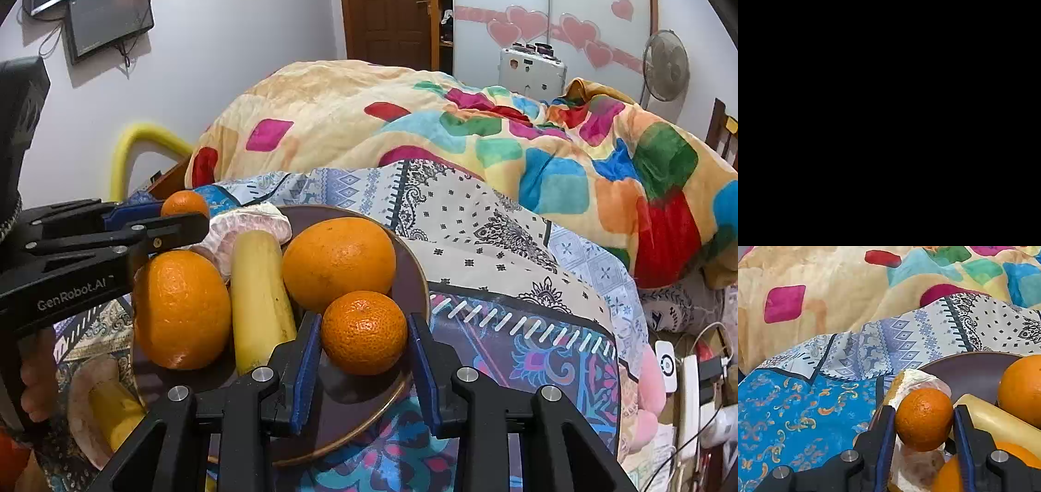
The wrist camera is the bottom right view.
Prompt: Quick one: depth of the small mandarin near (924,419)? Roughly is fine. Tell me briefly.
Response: Maybe 10 cm.

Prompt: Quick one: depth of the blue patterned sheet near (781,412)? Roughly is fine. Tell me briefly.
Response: Maybe 21 cm.

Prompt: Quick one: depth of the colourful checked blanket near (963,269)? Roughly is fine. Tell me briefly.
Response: Maybe 44 cm.

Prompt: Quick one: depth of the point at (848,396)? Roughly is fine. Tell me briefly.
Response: Maybe 21 cm.

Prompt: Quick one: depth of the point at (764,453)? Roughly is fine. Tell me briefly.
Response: Maybe 18 cm.

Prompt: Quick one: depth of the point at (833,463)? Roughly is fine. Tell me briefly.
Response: Maybe 8 cm.

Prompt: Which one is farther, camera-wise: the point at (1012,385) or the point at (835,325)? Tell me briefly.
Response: The point at (835,325) lies farther out.

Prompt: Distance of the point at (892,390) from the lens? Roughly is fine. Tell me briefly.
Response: The depth is 18 cm.

